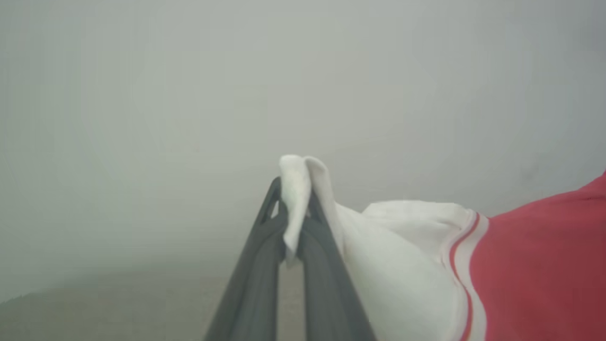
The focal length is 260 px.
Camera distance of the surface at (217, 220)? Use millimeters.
468 millimeters
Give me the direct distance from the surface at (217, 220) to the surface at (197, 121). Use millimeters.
177 millimeters
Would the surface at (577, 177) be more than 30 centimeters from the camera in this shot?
yes
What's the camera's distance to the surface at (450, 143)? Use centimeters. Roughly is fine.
53 centimeters
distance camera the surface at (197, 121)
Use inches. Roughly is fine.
17 inches
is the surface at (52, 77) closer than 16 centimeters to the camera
no
